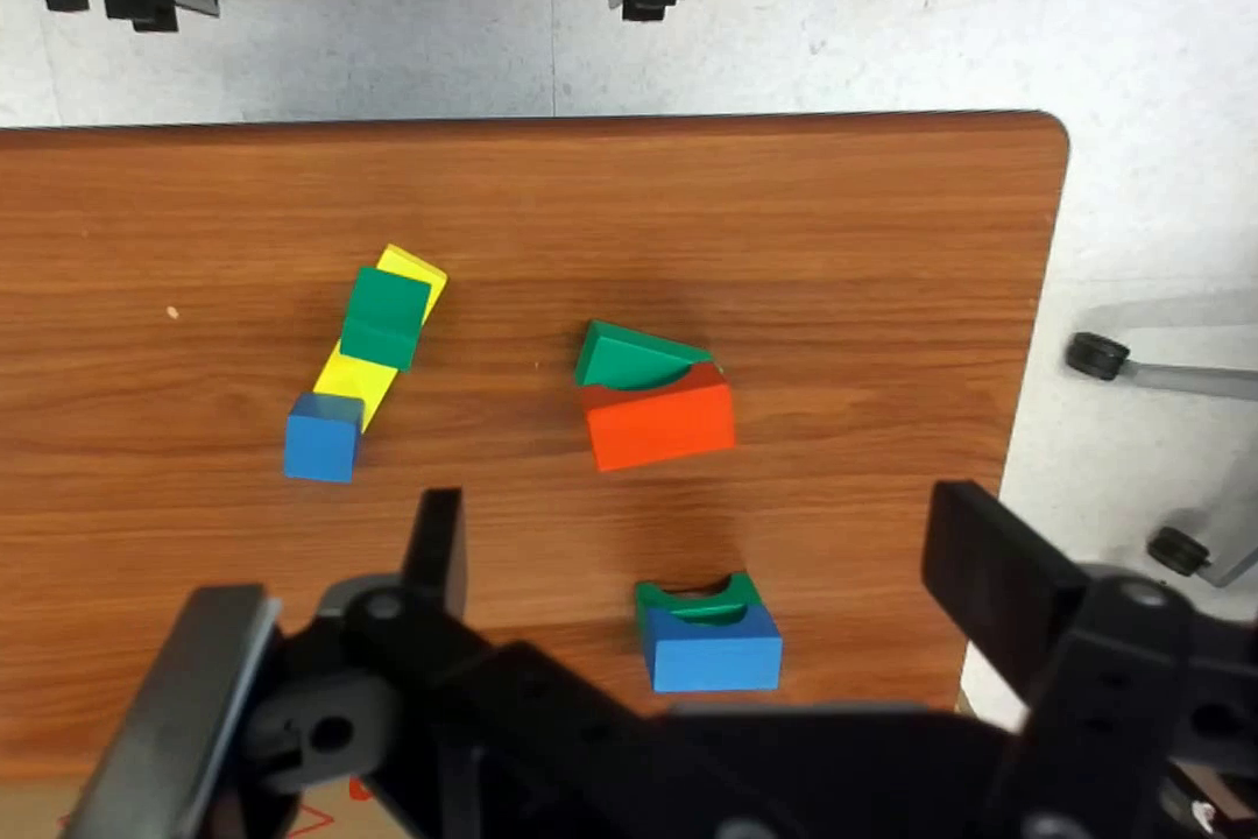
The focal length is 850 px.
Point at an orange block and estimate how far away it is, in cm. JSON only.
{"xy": [665, 422], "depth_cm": 37.5}
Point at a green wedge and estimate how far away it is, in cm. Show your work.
Pixel: (638, 353)
Edges: (581, 351), (680, 378)
Size in the image = sqrt((680 - 581)^2 + (378 - 351)^2) = 103 px
Real size: about 4.7 cm
Depth = focal length * real size / size in the image = 850 * 4.7 / 103 = 38.8 cm
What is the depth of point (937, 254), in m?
0.412
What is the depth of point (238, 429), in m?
0.409
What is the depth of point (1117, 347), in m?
1.311
